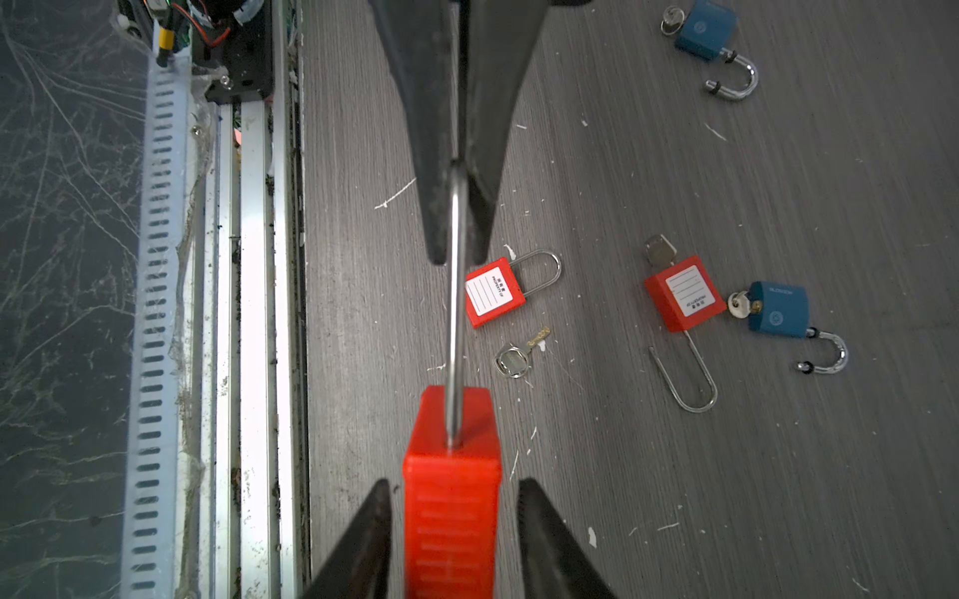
To grab the blue padlock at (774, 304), should the gripper head right or left in the camera's view?
Right.
Suppose the camera faces due south. Is the blue padlock on the west or east side of the red lock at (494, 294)?
West.
